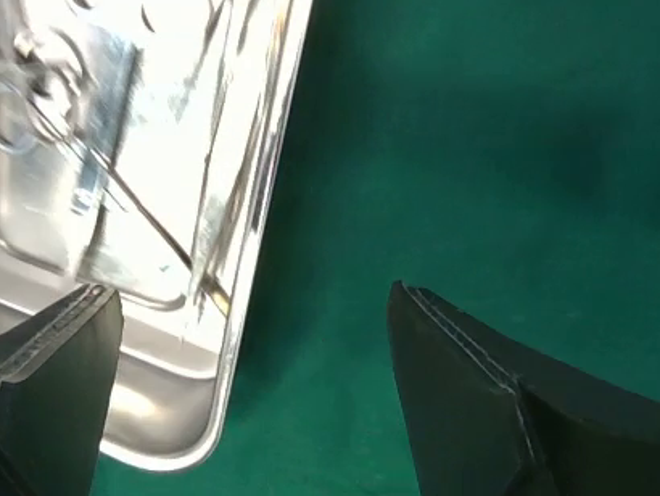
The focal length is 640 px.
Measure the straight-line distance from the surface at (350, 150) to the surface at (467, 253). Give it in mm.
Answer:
A straight line from the surface at (350, 150) to the surface at (467, 253) would be 48 mm long.
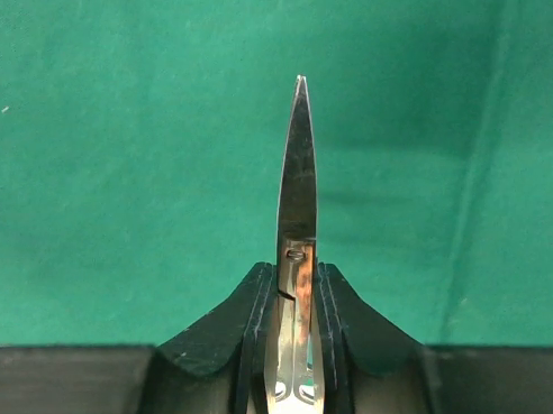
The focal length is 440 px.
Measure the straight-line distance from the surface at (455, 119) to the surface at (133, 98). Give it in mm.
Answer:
A straight line from the surface at (455, 119) to the surface at (133, 98) would be 131 mm long.
